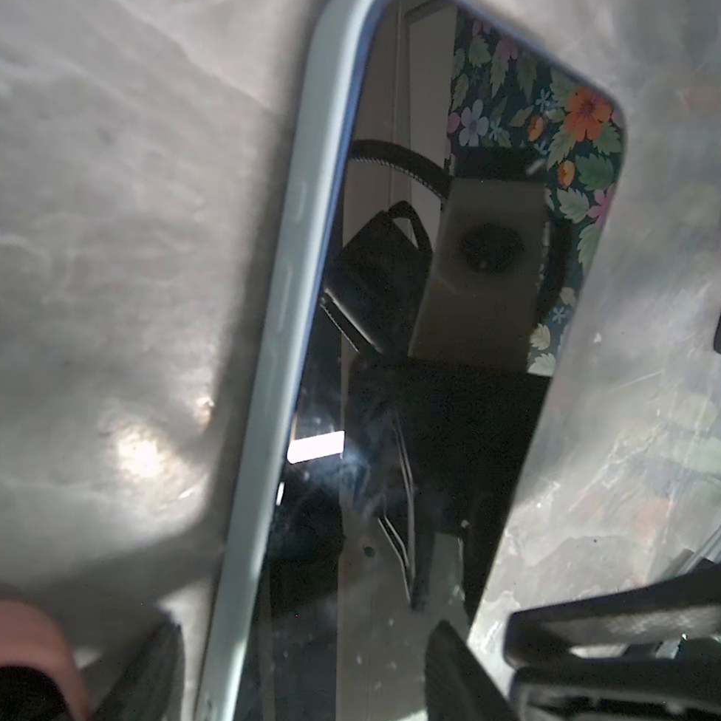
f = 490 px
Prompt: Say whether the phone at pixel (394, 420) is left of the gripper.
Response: no

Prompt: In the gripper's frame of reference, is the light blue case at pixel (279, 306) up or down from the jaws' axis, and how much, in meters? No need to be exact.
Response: up 0.06m

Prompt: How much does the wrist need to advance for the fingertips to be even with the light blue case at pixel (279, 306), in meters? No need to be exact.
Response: 0.02m

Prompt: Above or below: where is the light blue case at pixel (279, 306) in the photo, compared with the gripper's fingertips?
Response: above

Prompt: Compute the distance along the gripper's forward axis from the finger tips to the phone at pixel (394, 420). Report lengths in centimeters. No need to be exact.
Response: 2cm

